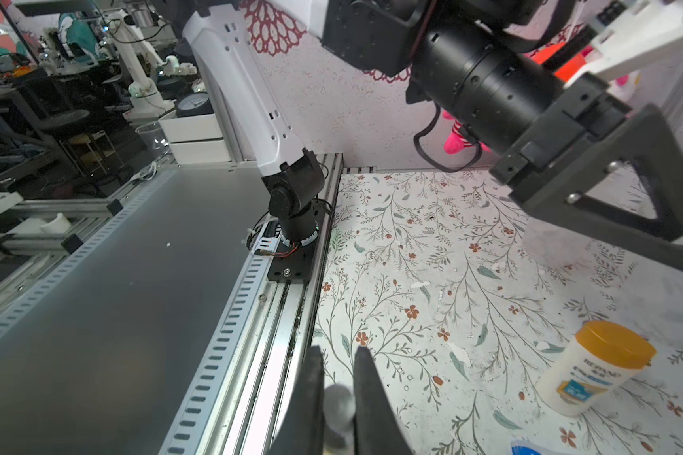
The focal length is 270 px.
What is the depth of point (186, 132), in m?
0.74
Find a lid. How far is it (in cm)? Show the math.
Location: (612, 342)
Edge pixels: (606, 362), (624, 327)
Size in the image = sqrt((624 - 606)**2 + (362 - 327)**2) = 39 px
Actual size ~ 2.9 cm
Depth = focal length * actual size / size in the image = 270 * 2.9 / 39 = 20.1 cm
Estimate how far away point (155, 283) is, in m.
0.45
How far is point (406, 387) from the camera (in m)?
0.30
